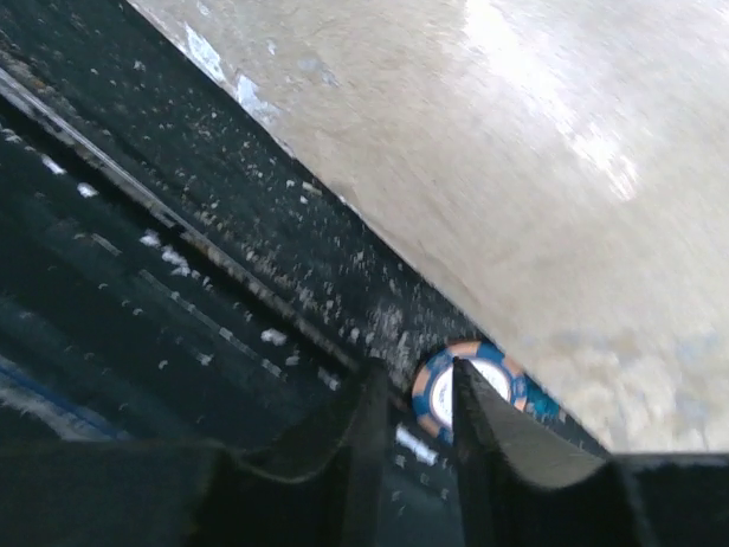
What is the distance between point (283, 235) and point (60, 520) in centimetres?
11.1

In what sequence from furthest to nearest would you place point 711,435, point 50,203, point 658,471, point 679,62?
point 711,435, point 50,203, point 679,62, point 658,471

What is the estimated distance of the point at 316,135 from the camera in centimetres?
12.7

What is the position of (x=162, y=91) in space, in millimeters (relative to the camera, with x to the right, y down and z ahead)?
(-47, -43, 128)

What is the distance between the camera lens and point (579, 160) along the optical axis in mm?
125

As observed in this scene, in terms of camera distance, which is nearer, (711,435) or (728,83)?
(728,83)

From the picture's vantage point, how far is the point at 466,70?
0.387 feet

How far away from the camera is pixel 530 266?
13.8cm

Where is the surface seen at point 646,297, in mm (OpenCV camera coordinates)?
(81, 7, 139)

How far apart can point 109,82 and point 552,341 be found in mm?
133

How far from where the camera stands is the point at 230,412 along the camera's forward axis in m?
0.159

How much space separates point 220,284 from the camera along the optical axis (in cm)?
14.4

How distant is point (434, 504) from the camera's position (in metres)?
0.173

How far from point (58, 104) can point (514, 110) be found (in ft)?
0.352

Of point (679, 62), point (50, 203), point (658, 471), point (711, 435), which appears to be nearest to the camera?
point (658, 471)

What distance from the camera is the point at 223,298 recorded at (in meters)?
0.144

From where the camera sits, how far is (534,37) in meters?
0.114

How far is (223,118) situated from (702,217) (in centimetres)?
12.7

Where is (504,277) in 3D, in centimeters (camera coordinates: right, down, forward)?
(3.9, 0.1, 14.0)

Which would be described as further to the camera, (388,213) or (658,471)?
(388,213)

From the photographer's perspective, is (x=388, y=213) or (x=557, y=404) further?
(x=557, y=404)

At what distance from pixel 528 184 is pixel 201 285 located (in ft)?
0.294

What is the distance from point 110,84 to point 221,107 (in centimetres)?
2.4
